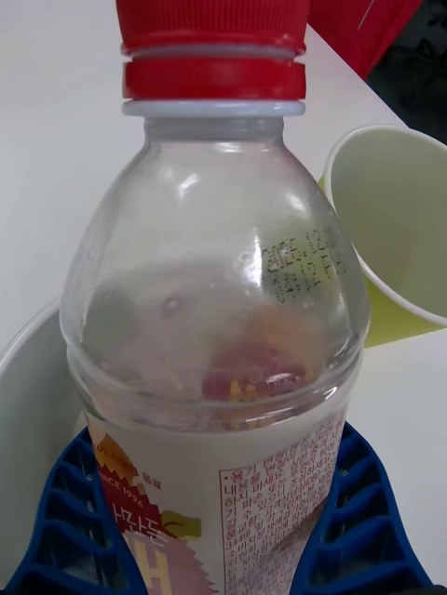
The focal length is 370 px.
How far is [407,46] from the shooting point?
237.1 centimetres

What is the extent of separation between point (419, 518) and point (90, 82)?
0.755 m

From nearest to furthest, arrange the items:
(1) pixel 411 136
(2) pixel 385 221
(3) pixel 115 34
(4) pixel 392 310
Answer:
(4) pixel 392 310 < (1) pixel 411 136 < (2) pixel 385 221 < (3) pixel 115 34

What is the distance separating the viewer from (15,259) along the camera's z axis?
1.345ft

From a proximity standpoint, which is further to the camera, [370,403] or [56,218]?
[370,403]

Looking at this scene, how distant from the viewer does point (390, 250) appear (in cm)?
44.4

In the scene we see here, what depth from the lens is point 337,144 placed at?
12.55 inches

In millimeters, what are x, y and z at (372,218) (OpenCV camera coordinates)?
(179, -98, 437)

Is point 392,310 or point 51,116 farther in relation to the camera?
point 51,116

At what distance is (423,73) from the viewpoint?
238.8 cm

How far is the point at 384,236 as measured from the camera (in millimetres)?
443

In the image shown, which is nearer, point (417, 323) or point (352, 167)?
point (417, 323)

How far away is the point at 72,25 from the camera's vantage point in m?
0.595

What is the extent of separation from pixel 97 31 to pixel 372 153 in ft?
1.725

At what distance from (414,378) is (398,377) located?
0.095ft

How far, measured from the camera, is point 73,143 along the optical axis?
0.495 m

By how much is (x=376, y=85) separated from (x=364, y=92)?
1815 millimetres

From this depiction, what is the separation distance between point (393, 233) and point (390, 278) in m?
0.054

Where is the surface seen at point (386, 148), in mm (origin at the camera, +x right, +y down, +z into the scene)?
(165, -153, 366)

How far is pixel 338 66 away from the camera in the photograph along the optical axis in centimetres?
74.2

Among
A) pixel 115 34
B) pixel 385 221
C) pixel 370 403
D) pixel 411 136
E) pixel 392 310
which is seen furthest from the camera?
pixel 115 34

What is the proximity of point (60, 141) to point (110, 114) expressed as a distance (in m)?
0.088

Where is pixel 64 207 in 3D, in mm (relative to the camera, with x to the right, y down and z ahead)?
(-195, -114, 452)
